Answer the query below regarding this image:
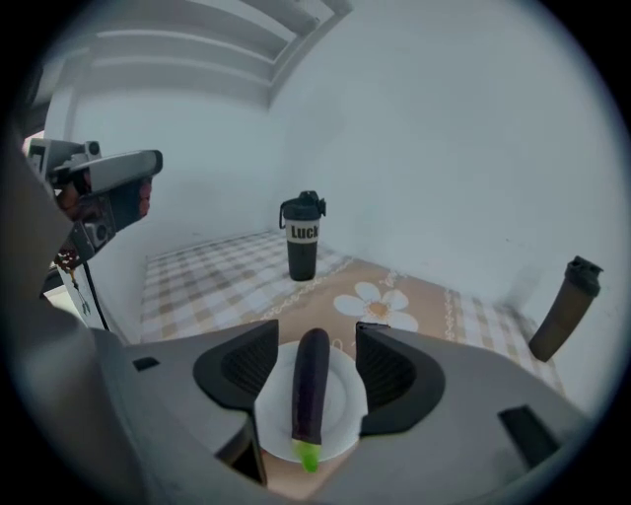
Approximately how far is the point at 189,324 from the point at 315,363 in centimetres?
25.7

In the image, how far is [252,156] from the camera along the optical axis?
694mm

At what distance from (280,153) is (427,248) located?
0.77 m

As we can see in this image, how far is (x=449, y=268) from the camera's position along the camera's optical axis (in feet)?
1.17

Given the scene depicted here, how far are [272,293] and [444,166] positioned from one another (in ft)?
1.85

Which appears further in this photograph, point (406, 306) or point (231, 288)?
point (231, 288)

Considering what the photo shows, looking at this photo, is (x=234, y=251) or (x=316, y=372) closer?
(x=316, y=372)

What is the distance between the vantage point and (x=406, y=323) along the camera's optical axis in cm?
25.1

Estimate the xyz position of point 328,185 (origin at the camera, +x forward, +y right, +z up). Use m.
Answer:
(0.557, 0.048, 0.257)

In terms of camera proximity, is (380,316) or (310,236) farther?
(310,236)

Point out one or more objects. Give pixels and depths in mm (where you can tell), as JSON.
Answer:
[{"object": "pale wall", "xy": [444, 149]}, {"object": "dark bottle", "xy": [562, 307]}, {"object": "small white plate", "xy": [342, 413]}, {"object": "black lidded tumbler", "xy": [303, 238], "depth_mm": 330}, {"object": "dark purple eggplant", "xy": [311, 396]}]

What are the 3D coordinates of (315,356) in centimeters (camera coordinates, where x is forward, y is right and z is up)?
(13.4, 0.0, -10.7)

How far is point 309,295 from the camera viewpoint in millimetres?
335

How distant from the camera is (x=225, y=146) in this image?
577 mm

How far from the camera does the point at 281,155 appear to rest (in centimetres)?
67.6

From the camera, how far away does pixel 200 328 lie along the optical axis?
0.21 meters

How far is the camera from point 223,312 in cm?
26.2

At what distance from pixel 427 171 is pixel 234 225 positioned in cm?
86.2
